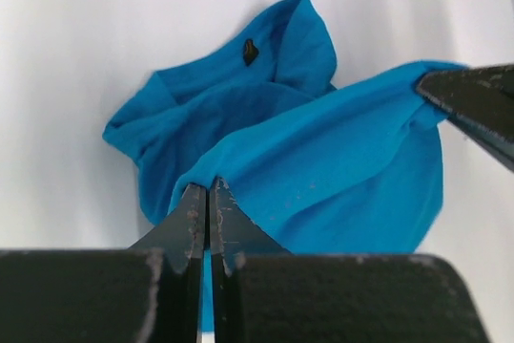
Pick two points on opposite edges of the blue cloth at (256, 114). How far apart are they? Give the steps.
True size ≈ 20.3 cm
Opposite edges: (140, 90), (440, 154)
Size in pixels = √((440 − 140)² + (154 − 90)²) = 307 px
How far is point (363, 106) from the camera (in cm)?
19.5
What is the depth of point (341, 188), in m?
0.185
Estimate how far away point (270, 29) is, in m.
0.298
